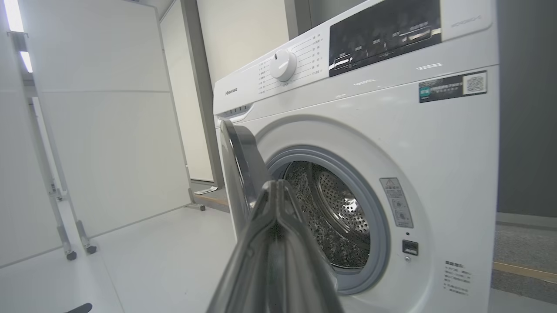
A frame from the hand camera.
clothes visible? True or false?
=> False.
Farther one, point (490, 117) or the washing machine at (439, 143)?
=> The washing machine at (439, 143).
